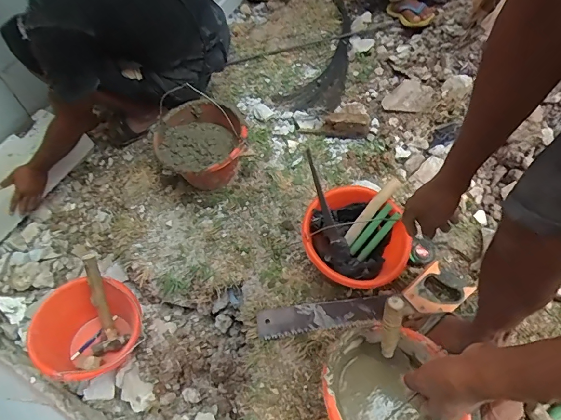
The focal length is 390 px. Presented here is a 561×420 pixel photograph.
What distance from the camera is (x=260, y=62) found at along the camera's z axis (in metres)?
1.424

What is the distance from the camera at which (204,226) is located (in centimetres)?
106.1

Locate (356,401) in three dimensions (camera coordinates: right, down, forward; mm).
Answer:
(144, 365, 732)

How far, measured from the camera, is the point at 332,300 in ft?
3.070

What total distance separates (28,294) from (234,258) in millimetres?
655

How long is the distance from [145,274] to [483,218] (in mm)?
908

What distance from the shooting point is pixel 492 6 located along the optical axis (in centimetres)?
112.4

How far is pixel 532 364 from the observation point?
0.363 meters

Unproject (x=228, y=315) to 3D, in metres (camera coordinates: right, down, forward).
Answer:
(-0.139, 0.282, 1.028)

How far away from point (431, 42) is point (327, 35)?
0.396 m

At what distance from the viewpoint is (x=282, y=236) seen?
1037 millimetres

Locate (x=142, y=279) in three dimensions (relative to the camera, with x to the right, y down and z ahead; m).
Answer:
(-0.364, 0.184, 1.020)

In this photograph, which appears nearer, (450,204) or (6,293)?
(450,204)

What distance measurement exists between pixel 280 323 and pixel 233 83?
2.856 feet

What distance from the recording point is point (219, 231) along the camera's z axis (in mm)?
1048

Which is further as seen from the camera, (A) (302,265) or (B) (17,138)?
(B) (17,138)

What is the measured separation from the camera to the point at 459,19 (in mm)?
1270

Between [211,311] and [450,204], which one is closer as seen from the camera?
[450,204]

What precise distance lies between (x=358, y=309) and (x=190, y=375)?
462 mm

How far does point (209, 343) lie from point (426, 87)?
38.61 inches

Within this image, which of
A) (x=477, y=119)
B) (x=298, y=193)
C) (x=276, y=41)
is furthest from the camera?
(x=276, y=41)

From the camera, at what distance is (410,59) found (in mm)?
1314

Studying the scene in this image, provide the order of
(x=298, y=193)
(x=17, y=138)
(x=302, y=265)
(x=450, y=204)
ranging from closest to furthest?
(x=450, y=204) → (x=302, y=265) → (x=298, y=193) → (x=17, y=138)
